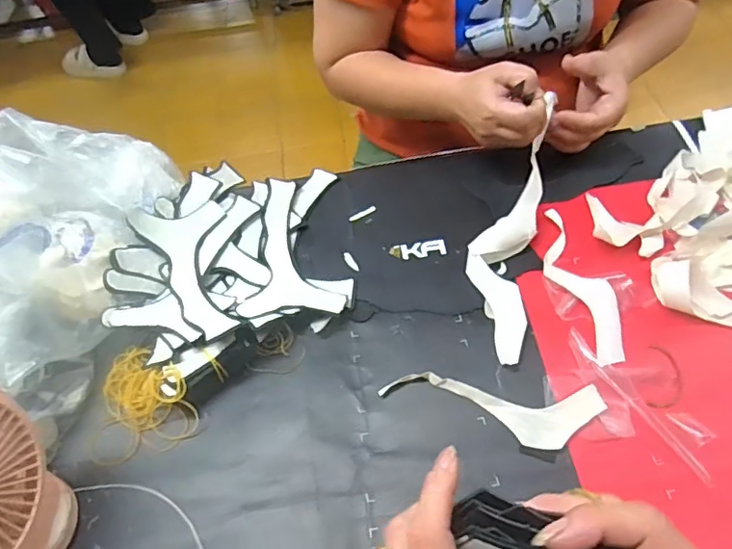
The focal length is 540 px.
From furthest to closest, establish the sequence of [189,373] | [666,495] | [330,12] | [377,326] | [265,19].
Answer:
[265,19]
[330,12]
[377,326]
[189,373]
[666,495]

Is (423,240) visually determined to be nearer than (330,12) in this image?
Yes

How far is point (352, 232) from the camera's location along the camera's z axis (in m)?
0.555

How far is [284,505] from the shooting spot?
41.2 centimetres

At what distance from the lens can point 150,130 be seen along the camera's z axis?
1.682 m

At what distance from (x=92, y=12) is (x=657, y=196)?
6.017ft

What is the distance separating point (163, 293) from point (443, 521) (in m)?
0.353

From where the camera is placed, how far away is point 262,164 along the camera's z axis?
1.633m

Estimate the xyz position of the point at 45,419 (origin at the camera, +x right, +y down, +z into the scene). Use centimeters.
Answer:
(-26.8, 12.1, 45.3)

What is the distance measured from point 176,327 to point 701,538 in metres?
0.423

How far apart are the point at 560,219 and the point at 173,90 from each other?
1.688 metres

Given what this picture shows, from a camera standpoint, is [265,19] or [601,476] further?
[265,19]

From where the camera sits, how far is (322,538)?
0.396 m

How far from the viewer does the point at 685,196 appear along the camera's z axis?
1.680 feet

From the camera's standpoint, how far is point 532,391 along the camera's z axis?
440 mm

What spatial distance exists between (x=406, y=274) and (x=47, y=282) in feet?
1.045

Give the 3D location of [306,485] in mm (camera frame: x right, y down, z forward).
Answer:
(-46, 163, 418)

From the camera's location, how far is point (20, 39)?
2047mm

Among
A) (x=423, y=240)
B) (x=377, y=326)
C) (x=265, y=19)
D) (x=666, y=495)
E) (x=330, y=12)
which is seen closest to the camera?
(x=666, y=495)

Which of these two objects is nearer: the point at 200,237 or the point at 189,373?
the point at 189,373

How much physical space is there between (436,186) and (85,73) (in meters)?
1.677

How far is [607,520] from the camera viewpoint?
0.682ft

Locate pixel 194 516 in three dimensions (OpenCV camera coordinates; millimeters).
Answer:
(-131, 184, 412)
